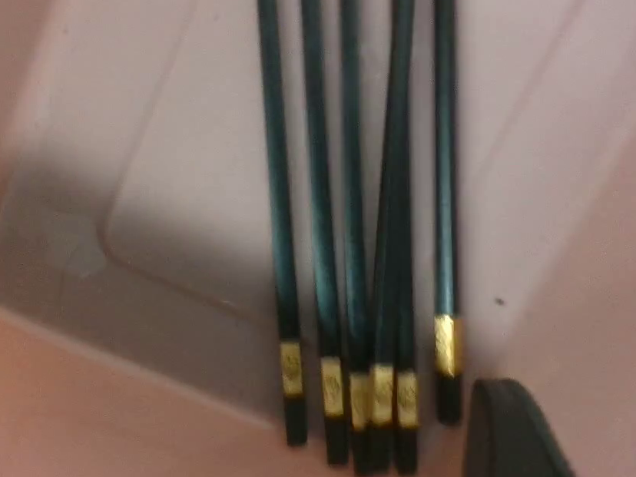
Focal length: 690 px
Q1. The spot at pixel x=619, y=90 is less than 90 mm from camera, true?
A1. No

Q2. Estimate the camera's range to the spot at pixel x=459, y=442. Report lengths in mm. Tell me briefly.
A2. About 244 mm.

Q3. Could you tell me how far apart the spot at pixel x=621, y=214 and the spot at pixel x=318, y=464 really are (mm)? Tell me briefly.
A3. ~129 mm

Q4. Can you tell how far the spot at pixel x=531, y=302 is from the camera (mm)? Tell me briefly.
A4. 234 mm from the camera.

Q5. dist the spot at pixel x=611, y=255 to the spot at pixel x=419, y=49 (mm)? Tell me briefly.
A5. Close to 86 mm.

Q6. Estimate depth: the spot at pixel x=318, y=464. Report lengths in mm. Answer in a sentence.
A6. The depth is 239 mm.

